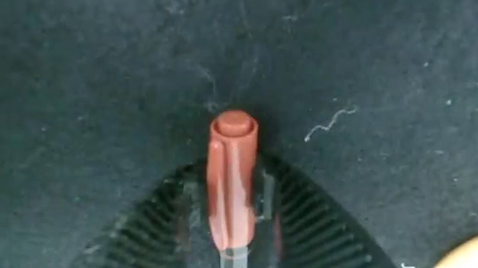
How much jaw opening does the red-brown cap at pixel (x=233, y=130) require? 1.2 cm
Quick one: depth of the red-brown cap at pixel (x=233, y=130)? 10.8 cm
